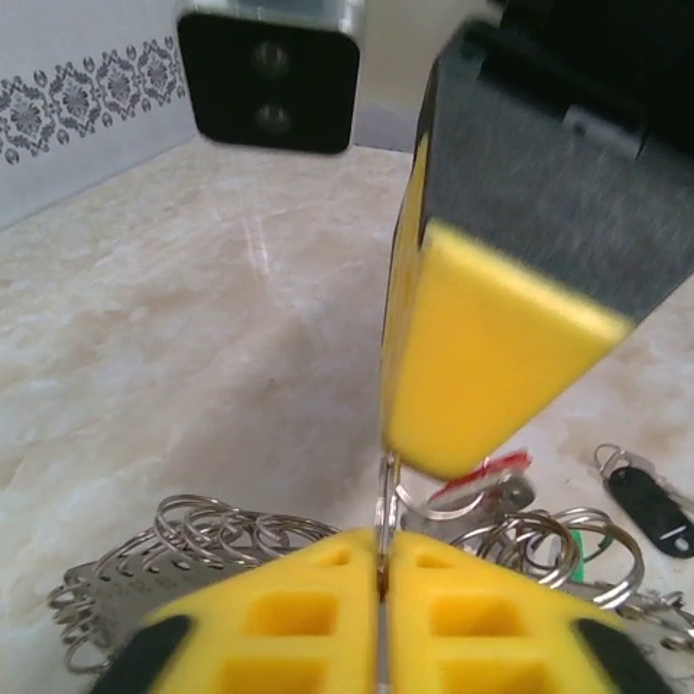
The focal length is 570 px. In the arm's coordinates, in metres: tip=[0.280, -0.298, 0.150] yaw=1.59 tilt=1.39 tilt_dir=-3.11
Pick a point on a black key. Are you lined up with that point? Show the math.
Black key: at (657, 509)
Spot straight below the gripper: below the picture
Offset right in the picture: about 0.120 m
Offset up in the picture: about 0.109 m
Picture right, in the arm's axes = (cos(yaw), sin(yaw)) = (cos(1.59), sin(1.59)) = (-0.019, 1.000)
Picture up, in the arm's axes = (-sin(yaw), cos(yaw)) = (-1.000, -0.019)
Move = offset right * picture right + offset up * picture up = 0.120 * (-0.019, 1.000) + 0.109 * (-1.000, -0.019) = (-0.111, 0.118) m
Goal = tip + move = (0.280, -0.298) + (-0.111, 0.118) = (0.169, -0.180) m
Distance to move = sqrt((-0.111)^2 + 0.118^2) = 0.162 m
Lined up (within 0.02 m)? 0.162 >= 0.02, so no
